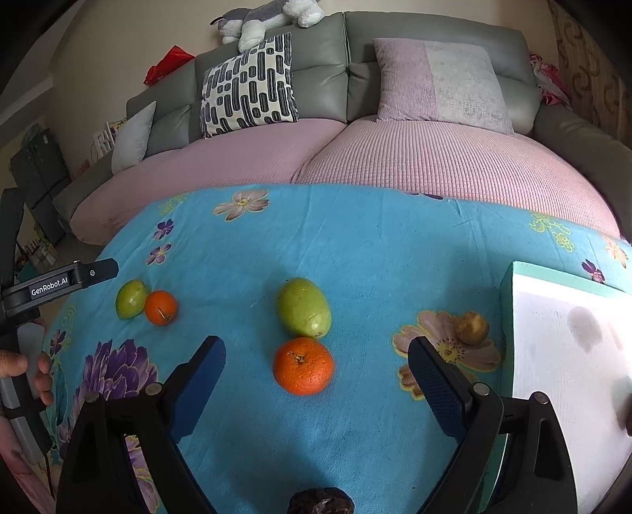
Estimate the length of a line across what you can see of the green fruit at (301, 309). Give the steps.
Actual span ≈ 3.6 cm
Opposite edges: (280, 318), (326, 300)
Apparent span = √((326 - 280)² + (318 - 300)²) = 49 px
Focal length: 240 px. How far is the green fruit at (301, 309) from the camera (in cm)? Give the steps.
Distance from the camera = focal length · actual span / apparent span = 240 · 3.6 / 49 = 17.6 cm
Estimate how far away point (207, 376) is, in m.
0.09
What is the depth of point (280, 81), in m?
0.63
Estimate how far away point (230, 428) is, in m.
0.14
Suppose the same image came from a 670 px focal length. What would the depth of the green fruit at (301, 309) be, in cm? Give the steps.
Distance from the camera = focal length · actual span / apparent span = 670 · 3.6 / 49 = 49.2 cm
